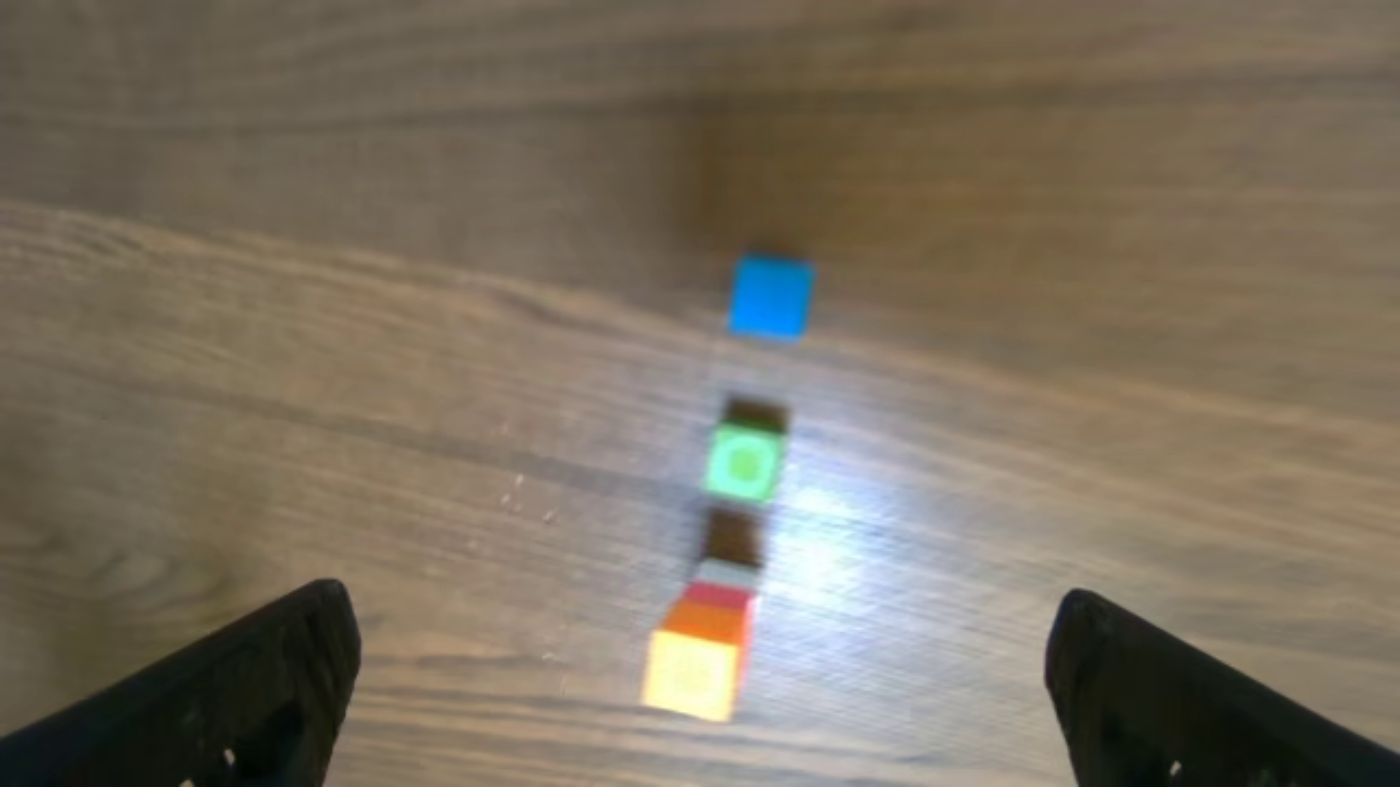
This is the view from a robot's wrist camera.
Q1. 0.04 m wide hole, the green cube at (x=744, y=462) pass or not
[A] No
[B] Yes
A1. B

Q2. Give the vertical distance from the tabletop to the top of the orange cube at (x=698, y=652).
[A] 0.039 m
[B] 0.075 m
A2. B

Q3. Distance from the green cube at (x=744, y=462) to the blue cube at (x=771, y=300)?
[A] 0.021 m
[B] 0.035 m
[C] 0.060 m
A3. C

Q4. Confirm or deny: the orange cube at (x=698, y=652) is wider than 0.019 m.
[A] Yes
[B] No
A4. A

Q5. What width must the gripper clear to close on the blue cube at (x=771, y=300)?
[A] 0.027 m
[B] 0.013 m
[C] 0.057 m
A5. A

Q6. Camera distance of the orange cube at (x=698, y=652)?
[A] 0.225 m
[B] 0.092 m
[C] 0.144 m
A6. A

